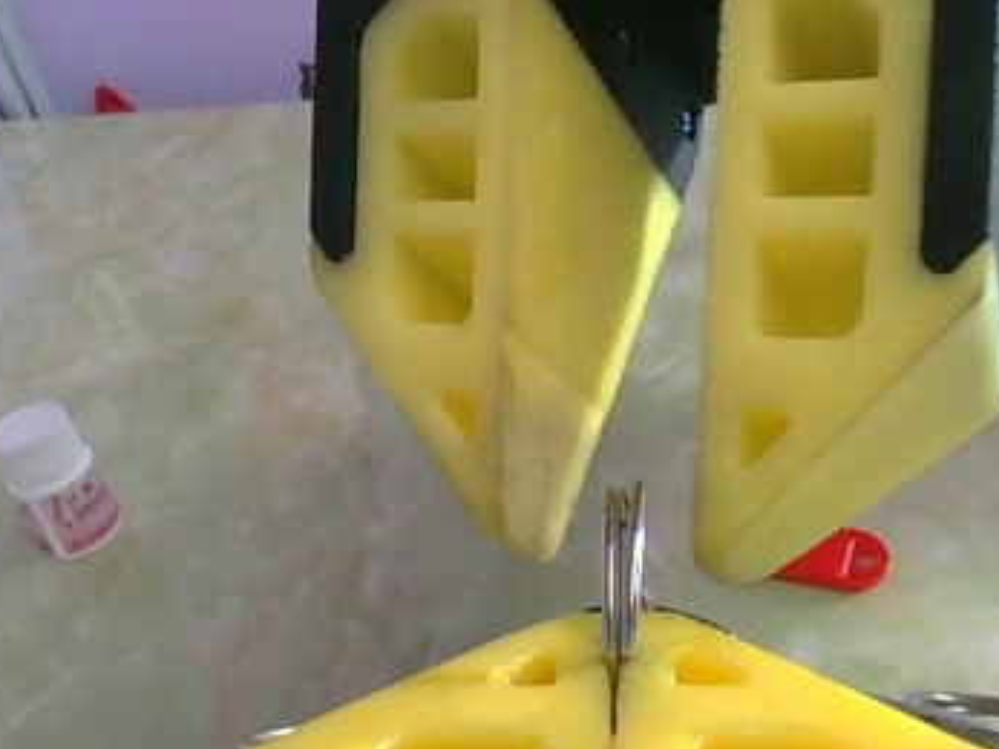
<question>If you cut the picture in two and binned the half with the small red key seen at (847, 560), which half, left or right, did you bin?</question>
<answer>Right.</answer>
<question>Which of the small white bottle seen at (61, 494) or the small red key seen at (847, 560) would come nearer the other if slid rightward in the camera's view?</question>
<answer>The small white bottle.</answer>
